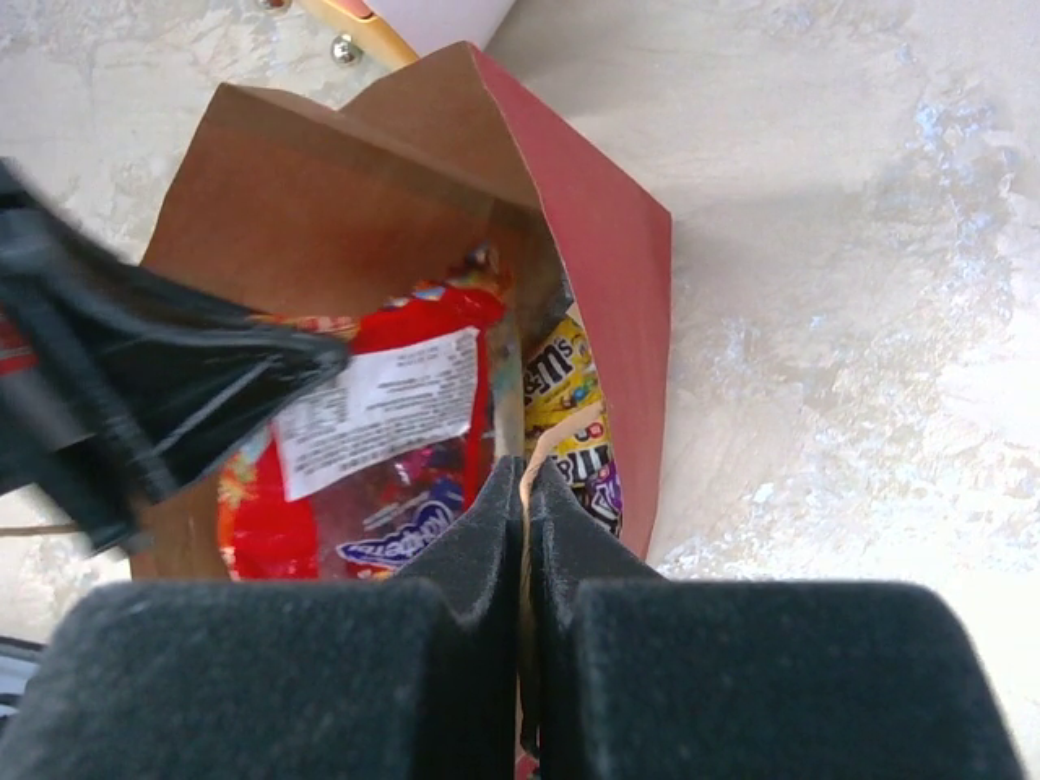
**How wide is the white label where the fingers would close on it? (Unit: centimetres)**
5.2 cm

**Report the depth value at the paper bag at (304, 207). (Unit: centimetres)**
30.2 cm

